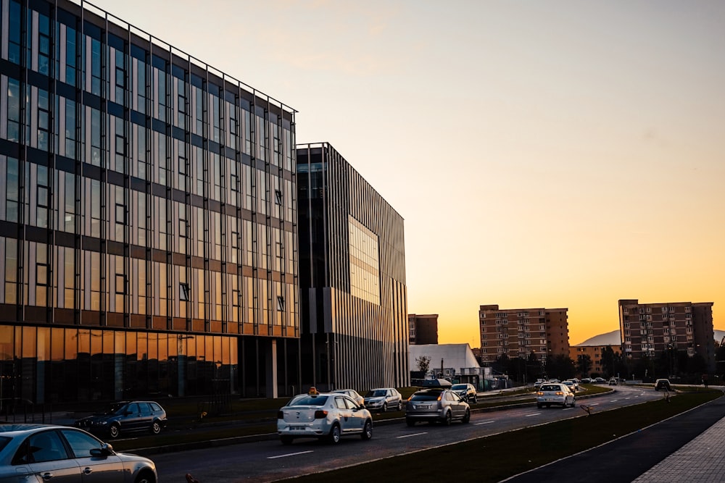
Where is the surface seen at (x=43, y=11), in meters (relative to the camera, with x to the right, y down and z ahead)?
(-16.25, -11.73, 40.84)

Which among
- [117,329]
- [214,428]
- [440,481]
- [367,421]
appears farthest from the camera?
[117,329]

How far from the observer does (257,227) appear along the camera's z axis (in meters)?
60.0

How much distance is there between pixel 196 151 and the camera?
175 ft

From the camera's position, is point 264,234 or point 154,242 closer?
point 154,242

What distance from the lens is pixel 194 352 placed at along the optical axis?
52938mm

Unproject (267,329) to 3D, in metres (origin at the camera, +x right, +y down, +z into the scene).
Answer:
(-7.08, 6.62, 60.09)

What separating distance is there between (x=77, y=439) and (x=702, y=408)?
41418 millimetres

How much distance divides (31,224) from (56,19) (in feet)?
35.7

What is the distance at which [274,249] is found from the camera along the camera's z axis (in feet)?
204

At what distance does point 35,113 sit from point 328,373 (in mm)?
40001

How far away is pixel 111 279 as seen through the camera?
44438mm

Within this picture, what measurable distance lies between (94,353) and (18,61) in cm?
1579

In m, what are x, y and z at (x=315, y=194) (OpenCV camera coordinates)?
(-4.50, -4.47, 76.06)

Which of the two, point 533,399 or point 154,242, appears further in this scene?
point 533,399

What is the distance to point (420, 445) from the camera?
23797mm

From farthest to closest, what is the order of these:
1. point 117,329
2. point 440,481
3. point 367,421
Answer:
1. point 117,329
2. point 367,421
3. point 440,481

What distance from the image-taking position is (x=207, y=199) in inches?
2119

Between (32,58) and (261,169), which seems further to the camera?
(261,169)

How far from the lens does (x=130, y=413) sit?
3175cm

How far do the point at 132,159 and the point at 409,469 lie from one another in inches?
1358

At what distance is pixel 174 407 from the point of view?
49344mm

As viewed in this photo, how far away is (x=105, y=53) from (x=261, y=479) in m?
35.0
